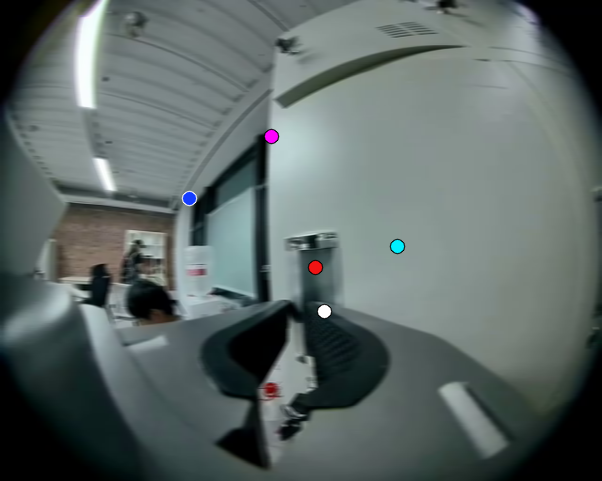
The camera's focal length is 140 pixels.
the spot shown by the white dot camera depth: 4 in
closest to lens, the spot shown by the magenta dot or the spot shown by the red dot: The spot shown by the red dot
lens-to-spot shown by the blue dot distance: 109 in
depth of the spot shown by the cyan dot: 3 in
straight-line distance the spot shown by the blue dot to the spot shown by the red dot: 150 in
